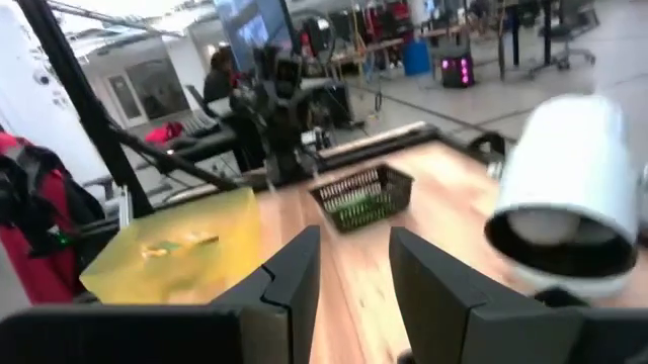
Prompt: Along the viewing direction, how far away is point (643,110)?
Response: 103.0 inches.

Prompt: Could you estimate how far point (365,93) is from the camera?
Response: 220.3 inches.

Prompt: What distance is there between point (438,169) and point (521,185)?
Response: 15.4 inches.

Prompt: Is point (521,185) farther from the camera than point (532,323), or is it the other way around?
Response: Point (521,185).

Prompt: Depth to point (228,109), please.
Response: 48.8 inches.

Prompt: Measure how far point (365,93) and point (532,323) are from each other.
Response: 228.6 inches.

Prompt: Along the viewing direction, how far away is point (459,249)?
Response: 17.0 inches.

